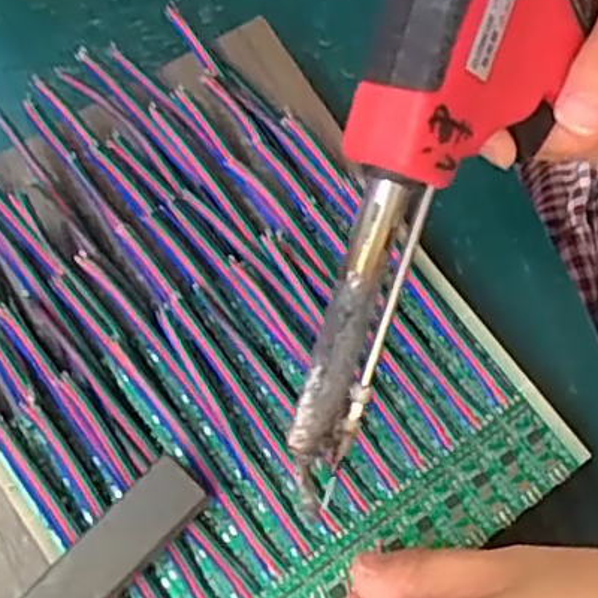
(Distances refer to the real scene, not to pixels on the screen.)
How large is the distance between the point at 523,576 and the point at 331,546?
7.2cm

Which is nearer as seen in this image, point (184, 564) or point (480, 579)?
point (480, 579)

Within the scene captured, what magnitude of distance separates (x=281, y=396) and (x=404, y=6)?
0.443ft

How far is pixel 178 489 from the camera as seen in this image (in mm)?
284

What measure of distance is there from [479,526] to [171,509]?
0.102 meters

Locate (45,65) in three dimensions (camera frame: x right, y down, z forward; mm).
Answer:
(-110, -102, 398)

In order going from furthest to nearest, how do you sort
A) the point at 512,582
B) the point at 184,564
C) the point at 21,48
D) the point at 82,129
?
the point at 21,48, the point at 82,129, the point at 184,564, the point at 512,582

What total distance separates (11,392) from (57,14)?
0.183 m

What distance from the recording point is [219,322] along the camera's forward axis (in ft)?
1.038

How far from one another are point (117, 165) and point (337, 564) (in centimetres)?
16.1

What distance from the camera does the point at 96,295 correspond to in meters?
0.316

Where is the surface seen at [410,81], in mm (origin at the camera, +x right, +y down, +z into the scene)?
(30, -59, 239)

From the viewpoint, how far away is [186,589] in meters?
0.292

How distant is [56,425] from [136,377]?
31mm

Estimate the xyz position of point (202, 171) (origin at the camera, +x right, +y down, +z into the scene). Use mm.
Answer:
(-35, -46, 327)

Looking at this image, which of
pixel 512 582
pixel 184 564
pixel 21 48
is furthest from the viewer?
pixel 21 48

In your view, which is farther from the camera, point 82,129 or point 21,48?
point 21,48

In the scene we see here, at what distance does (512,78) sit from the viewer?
0.262 meters

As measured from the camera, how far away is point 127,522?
28.1 cm

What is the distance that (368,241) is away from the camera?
0.254 m

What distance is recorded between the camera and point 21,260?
322mm

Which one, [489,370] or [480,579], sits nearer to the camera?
[480,579]

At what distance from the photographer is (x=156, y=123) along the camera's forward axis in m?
0.328
